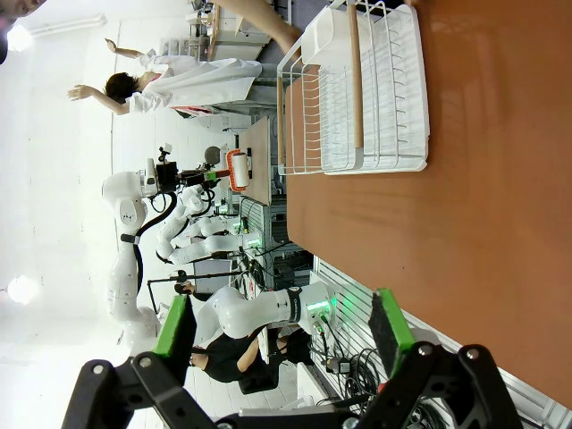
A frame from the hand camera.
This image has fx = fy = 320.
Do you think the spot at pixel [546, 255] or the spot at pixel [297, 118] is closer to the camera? Going with the spot at pixel [546, 255].
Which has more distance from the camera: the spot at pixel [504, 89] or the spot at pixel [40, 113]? the spot at pixel [40, 113]
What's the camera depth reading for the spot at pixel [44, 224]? 3.13m.
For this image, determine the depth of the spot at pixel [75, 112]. It's 3.07m away.
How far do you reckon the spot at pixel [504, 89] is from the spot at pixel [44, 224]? Straight line: 4.26m.
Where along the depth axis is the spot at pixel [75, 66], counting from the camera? Roughly 2.97m.
